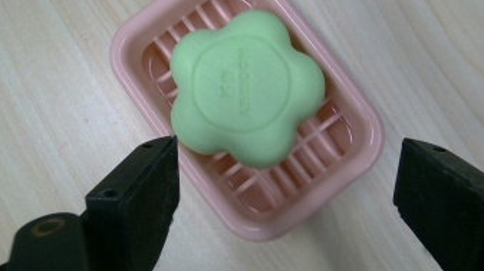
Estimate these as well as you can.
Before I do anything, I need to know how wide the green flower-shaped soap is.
For the green flower-shaped soap, the width is 5.9 cm.
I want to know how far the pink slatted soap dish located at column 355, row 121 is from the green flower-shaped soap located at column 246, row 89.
The segment joining the pink slatted soap dish and the green flower-shaped soap has a length of 5.5 cm.
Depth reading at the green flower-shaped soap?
The scene depth at the green flower-shaped soap is 11.9 cm.
